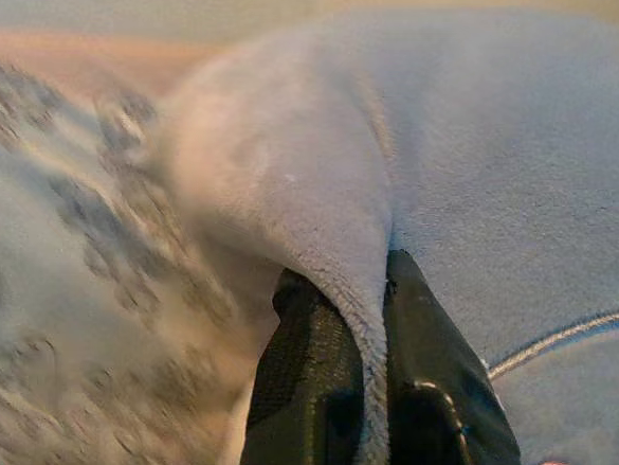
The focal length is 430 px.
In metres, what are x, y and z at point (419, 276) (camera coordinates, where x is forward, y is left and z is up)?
(0.075, -0.019, -0.008)

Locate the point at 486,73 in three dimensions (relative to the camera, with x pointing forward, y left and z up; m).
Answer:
(0.116, -0.048, 0.043)

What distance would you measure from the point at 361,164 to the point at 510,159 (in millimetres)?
43

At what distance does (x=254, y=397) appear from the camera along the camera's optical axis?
6.1cm

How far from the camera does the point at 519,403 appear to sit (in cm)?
8.6

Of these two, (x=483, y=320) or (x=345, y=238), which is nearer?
(x=345, y=238)

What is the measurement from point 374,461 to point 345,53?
10.4 centimetres

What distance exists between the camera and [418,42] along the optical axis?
0.125 meters

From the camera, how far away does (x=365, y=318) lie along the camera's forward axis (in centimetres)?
6.4

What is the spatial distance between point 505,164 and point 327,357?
0.075m

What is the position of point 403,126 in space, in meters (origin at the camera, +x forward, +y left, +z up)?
(0.110, -0.024, 0.027)

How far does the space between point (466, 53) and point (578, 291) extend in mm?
70

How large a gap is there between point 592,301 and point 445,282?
32 millimetres

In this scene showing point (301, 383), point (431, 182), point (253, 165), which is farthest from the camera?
point (431, 182)

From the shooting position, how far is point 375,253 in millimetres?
73

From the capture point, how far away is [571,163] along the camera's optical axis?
107 mm

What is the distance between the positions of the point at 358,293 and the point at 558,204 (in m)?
0.067

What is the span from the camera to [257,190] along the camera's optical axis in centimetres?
7.9

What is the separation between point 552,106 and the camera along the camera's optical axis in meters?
0.112

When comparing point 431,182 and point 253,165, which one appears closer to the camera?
point 253,165

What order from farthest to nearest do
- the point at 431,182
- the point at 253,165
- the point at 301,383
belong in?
1. the point at 431,182
2. the point at 253,165
3. the point at 301,383

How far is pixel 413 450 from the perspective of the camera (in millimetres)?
59
